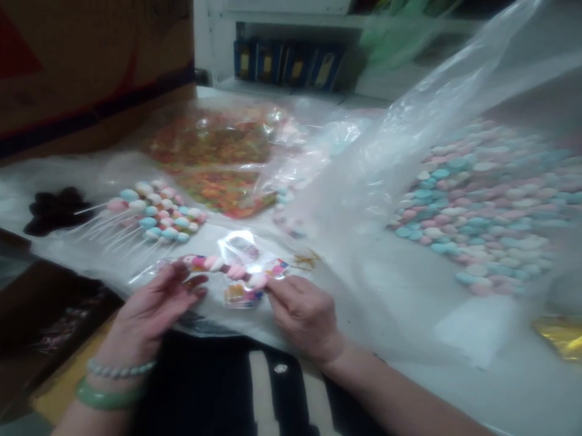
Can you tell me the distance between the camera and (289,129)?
53.3 cm

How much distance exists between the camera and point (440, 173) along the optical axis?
0.482 meters

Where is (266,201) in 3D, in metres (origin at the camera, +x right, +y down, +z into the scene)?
(-0.060, -0.051, 0.451)

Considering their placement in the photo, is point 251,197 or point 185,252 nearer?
point 185,252

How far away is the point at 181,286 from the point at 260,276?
130mm

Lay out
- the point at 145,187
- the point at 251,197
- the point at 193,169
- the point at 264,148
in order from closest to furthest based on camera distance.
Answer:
1. the point at 145,187
2. the point at 251,197
3. the point at 193,169
4. the point at 264,148

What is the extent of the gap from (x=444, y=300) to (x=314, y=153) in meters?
0.452

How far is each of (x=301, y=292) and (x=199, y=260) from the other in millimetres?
145

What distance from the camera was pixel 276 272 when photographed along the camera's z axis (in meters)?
0.360

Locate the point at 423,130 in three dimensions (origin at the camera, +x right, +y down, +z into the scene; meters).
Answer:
(0.122, -0.112, 0.226)

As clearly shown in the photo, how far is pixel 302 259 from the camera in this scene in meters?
0.394

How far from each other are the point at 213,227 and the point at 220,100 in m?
0.703

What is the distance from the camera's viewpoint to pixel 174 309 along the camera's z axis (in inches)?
9.34

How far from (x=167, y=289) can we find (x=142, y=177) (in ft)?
1.180

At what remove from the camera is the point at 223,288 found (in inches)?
12.81

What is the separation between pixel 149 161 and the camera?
443mm

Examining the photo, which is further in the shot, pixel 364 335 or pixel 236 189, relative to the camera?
pixel 236 189

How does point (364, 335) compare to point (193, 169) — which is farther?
point (193, 169)

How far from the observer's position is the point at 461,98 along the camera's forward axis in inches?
8.90

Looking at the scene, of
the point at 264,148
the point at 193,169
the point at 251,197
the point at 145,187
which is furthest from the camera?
the point at 264,148

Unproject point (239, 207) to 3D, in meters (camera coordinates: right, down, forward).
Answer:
(-0.117, -0.031, 0.419)

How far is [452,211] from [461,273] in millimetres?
165

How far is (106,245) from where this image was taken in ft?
0.940
